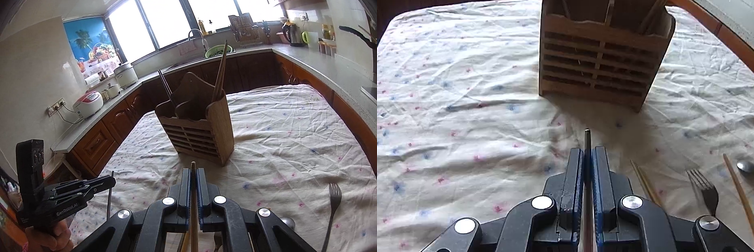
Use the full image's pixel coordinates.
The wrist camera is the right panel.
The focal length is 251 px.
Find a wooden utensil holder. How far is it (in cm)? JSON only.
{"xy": [607, 56], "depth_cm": 28.9}
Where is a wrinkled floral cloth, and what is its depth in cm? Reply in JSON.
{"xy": [443, 109], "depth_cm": 28.1}
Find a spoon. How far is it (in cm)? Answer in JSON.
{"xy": [749, 169], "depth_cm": 27.8}
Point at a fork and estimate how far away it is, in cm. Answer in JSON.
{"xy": [708, 190], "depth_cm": 25.6}
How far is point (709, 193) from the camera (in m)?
0.25
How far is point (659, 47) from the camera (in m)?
0.27
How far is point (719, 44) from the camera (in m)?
0.56
